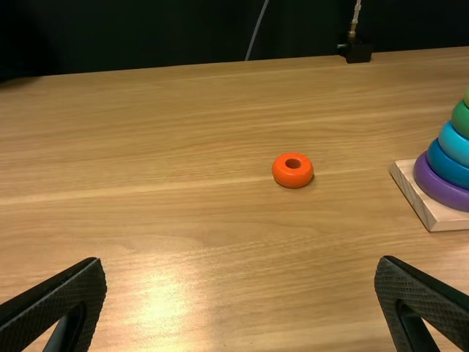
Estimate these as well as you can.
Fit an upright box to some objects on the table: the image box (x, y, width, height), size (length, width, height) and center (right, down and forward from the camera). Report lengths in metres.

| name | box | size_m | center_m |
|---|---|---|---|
| orange ring | [272, 153, 42, 35] | [0.039, 0.038, 0.020] | [0.060, -0.002, 0.304] |

